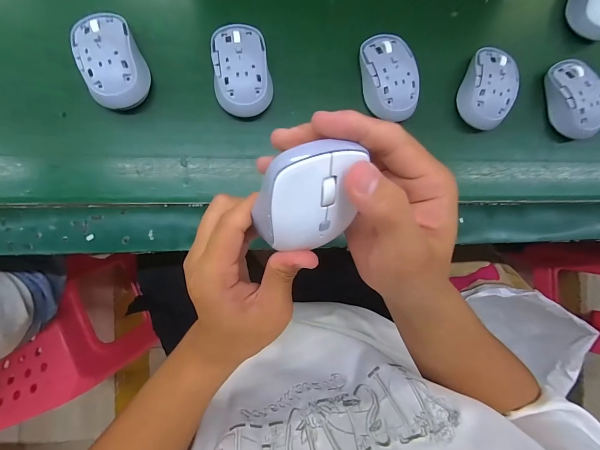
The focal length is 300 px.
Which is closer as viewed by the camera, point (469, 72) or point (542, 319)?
point (469, 72)

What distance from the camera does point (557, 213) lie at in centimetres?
38.1

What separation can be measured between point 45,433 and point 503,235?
155.6cm

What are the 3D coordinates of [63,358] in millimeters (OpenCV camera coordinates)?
(-456, 258, 578)

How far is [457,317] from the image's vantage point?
231mm

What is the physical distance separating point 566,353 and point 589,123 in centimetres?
52.4

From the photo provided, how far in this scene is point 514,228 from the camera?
1.243 feet

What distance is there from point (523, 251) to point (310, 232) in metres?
1.177

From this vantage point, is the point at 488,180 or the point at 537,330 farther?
the point at 537,330

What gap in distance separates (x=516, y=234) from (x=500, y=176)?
0.254 feet

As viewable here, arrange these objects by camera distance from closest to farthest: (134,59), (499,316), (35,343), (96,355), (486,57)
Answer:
(134,59) → (486,57) → (35,343) → (96,355) → (499,316)

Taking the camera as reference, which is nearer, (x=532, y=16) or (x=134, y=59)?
(x=134, y=59)

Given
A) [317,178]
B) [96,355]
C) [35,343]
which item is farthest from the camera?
[96,355]

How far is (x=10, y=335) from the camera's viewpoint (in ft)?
1.483

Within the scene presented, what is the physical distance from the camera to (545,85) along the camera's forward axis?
1.255 ft

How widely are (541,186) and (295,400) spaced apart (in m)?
0.399

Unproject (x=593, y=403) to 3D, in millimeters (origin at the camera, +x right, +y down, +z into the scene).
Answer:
(1255, 764, 1280)

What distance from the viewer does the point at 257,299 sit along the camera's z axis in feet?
0.672

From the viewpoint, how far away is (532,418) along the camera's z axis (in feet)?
0.824

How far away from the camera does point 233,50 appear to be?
31.3 cm

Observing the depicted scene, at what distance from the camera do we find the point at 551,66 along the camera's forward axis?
380 millimetres

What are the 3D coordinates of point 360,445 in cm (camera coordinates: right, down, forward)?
(4.7, 17.1, 23.2)

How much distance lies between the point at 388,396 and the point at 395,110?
0.975ft
